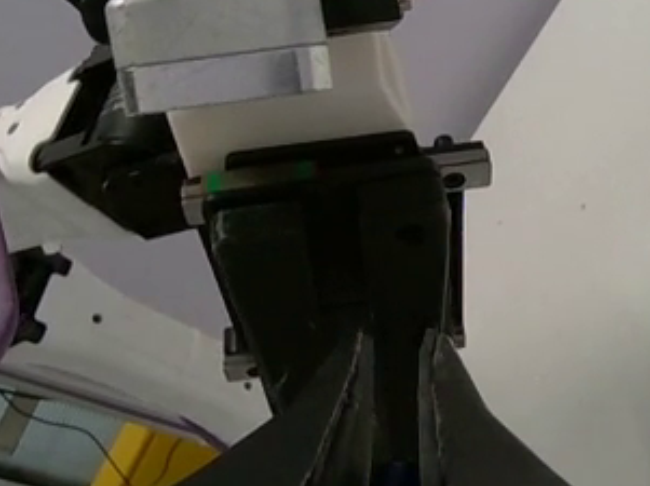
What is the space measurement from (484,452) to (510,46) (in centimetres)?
82.4

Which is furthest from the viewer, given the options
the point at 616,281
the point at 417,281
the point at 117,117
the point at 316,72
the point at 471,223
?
the point at 471,223

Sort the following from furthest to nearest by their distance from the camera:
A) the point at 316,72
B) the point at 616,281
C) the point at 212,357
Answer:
1. the point at 212,357
2. the point at 616,281
3. the point at 316,72

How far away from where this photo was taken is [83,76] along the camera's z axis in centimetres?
36.6

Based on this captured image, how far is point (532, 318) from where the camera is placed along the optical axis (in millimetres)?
636

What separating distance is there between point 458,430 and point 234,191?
5.05 inches

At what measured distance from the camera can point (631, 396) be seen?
502mm

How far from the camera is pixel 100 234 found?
382 mm

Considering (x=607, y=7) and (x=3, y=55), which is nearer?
(x=607, y=7)

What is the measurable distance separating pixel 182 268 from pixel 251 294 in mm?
754

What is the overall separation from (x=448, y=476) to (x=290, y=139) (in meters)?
0.15

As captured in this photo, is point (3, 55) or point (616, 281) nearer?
point (616, 281)

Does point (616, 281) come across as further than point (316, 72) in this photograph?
Yes

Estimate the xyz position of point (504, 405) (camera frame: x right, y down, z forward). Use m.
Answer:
(0.136, 0.123, 0.628)

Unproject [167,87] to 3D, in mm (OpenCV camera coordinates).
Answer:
(-30, -30, 172)

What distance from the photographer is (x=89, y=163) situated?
1.090 feet

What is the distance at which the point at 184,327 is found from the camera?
605 millimetres

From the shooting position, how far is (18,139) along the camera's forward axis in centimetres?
37.2

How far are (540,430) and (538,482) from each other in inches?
20.50

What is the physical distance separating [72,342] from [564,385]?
0.32 meters

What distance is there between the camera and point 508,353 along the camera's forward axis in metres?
0.65

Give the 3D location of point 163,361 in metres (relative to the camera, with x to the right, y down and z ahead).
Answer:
(-0.107, 0.080, 0.586)

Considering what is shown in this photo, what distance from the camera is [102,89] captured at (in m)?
0.36
